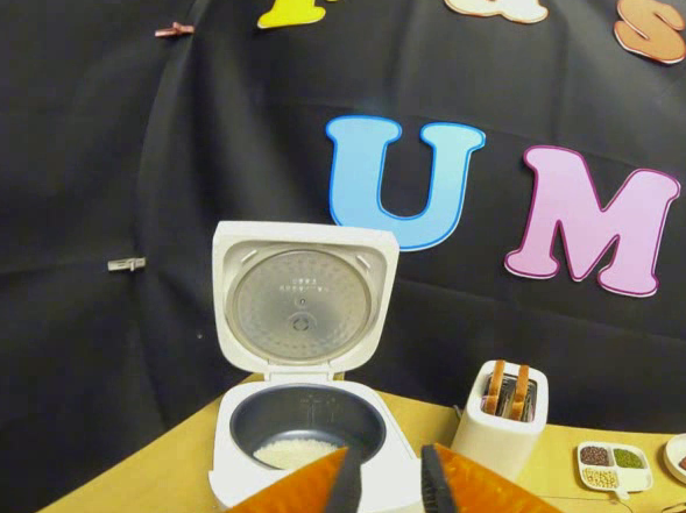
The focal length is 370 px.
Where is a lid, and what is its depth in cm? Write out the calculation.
Location: (302, 275)
Edges: (213, 295), (388, 302)
Apparent span = √((388 - 213)² + (302 - 295)²) = 175 px
Actual span ≈ 24.4 cm
Distance = focal length × actual span / apparent span = 370 × 24.4 / 175 = 51.6 cm
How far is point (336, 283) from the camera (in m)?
0.490
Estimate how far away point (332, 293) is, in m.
0.495
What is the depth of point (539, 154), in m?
0.641
